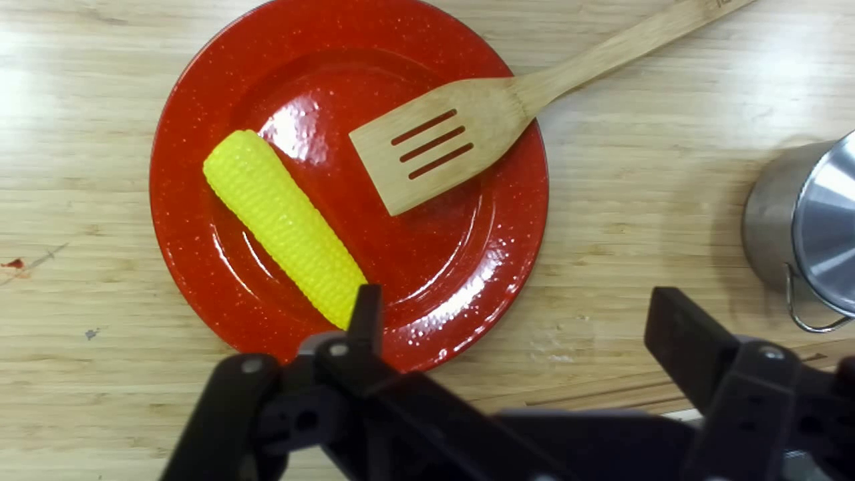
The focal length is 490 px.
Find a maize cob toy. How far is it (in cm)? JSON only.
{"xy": [287, 230], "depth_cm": 29.4}
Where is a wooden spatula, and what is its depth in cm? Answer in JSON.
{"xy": [494, 120], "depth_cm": 30.5}
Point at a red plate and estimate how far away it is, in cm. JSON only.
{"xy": [184, 220], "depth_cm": 31.4}
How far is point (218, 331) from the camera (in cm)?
31.8
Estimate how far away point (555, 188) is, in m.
0.342
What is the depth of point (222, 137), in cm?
31.7
